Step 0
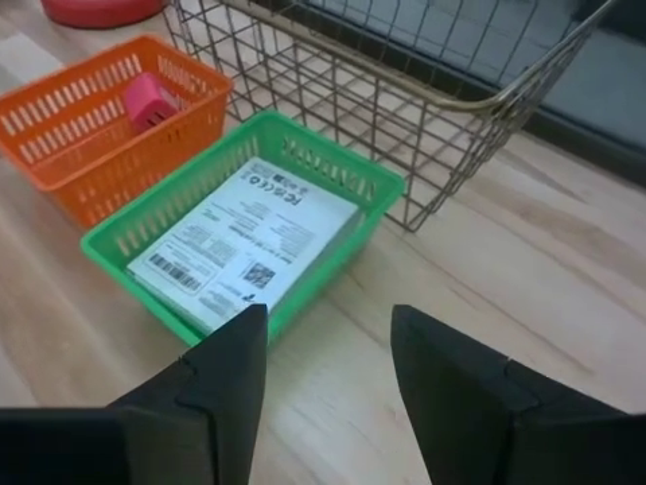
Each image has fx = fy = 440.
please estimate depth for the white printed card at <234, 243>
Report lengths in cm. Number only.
25.2
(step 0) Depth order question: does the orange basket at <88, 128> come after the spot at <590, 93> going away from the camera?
No
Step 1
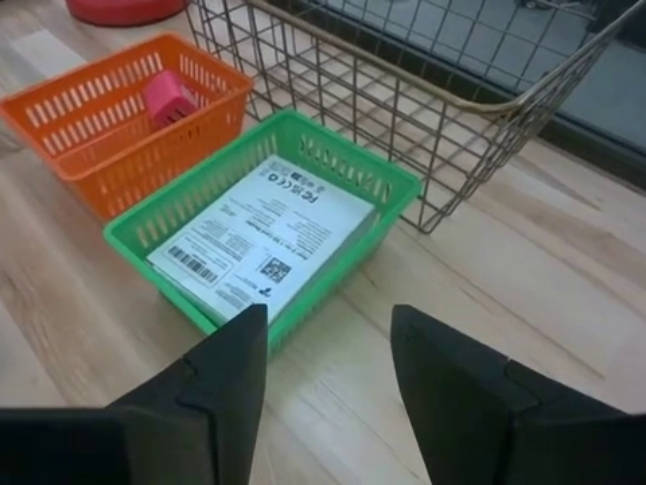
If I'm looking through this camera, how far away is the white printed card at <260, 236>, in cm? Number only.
25.8
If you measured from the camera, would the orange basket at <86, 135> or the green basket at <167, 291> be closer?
green basket
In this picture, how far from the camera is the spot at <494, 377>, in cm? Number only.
7.0
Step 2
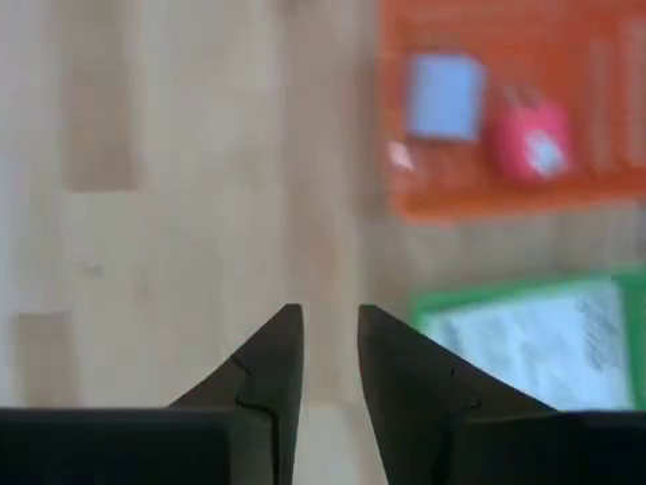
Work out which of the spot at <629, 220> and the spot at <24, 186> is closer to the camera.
spot at <24, 186>
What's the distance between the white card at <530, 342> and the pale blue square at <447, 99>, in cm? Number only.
14.9
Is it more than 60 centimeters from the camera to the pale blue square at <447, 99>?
No
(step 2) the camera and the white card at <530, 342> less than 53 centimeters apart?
Yes
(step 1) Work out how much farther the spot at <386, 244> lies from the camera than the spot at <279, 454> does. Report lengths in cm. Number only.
9.0
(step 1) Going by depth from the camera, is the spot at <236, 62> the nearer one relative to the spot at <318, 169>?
No
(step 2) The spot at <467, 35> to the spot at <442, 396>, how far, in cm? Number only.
26.7
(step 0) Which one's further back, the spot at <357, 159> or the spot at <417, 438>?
spot at <357, 159>
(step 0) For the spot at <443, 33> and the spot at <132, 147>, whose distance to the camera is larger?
spot at <443, 33>
